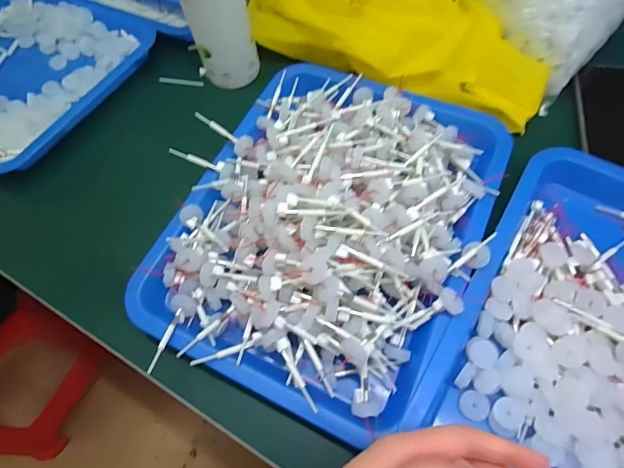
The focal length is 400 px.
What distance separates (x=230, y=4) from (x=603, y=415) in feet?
1.549

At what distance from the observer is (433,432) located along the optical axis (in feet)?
0.732

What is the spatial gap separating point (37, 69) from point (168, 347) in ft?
1.457

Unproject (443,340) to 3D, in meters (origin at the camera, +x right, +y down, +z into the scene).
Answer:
(0.101, 0.082, 0.311)

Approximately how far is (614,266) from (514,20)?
0.271 m

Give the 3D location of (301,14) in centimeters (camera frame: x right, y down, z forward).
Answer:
(-1.1, -23.8, 42.5)

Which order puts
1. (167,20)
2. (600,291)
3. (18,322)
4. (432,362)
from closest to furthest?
1. (432,362)
2. (600,291)
3. (167,20)
4. (18,322)

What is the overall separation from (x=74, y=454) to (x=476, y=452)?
117.7cm

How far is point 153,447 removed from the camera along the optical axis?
102.1cm

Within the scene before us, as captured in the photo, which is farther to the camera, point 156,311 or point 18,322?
point 18,322

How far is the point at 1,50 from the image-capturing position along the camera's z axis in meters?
0.549

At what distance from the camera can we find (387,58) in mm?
422

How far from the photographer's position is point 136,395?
1.049 metres

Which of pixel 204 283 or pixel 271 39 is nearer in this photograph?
pixel 204 283

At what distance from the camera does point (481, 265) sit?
32.6 centimetres

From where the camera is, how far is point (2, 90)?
51.0 cm

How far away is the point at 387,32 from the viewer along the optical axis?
0.418 meters

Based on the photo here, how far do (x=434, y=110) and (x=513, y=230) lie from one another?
14.8 cm

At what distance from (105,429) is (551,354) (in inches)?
44.16

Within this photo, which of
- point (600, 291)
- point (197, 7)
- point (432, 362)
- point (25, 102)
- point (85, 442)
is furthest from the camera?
point (85, 442)

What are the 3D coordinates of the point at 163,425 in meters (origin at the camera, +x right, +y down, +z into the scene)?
(-0.374, 0.481, 1.026)

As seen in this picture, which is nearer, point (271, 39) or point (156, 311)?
point (156, 311)

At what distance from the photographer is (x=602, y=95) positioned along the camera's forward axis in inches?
18.59
